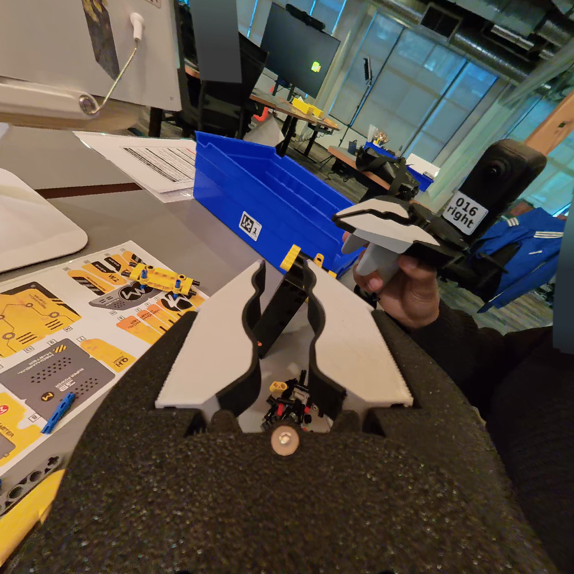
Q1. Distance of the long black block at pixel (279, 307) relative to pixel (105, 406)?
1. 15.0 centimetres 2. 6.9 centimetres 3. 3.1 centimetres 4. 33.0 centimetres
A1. 1. 15.0 centimetres

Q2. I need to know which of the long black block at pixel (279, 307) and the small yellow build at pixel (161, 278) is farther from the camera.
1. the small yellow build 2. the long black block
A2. 1. the small yellow build

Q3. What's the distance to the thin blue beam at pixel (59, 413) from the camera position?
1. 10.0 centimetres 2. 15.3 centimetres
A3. 2. 15.3 centimetres

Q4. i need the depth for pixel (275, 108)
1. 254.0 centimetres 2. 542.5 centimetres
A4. 1. 254.0 centimetres

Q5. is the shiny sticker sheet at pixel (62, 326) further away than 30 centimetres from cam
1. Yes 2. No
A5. 2. No

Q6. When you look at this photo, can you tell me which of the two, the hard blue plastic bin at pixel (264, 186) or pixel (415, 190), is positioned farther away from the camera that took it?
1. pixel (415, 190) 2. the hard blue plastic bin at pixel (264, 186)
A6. 1. pixel (415, 190)

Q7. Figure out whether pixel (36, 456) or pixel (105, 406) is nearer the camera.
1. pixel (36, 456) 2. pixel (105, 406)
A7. 2. pixel (105, 406)

